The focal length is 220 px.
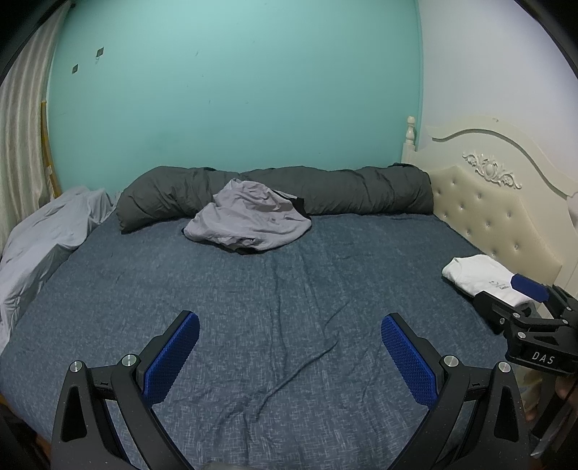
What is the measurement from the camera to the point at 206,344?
47.2 centimetres

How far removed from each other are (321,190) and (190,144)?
2.578ft

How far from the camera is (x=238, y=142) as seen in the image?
1170mm

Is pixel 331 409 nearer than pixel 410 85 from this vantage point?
Yes

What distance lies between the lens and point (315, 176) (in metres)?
1.149

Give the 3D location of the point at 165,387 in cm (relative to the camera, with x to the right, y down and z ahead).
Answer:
(-5.1, 5.7, 6.8)

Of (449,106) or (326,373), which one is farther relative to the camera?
(449,106)

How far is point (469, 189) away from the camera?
2.577 feet

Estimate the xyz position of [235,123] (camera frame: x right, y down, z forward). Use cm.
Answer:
(-30.7, -70.7, 110.8)

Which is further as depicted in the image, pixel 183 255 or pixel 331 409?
pixel 183 255

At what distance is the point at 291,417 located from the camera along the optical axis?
0.337m

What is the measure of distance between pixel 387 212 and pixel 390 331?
1191 mm

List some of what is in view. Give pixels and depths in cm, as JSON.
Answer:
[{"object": "blue sheet", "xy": [289, 282], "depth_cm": 68.4}, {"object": "dark grey rolled duvet", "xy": [361, 192], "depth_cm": 112.4}, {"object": "folded white shirt", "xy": [477, 277], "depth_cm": 56.3}, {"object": "crumpled lilac-grey garment", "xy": [249, 217], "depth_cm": 87.3}]

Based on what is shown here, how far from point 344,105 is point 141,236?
1376 millimetres

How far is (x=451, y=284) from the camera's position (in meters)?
0.665

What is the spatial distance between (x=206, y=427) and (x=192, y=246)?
0.667 metres

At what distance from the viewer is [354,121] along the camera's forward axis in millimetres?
1259

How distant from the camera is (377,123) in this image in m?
1.292
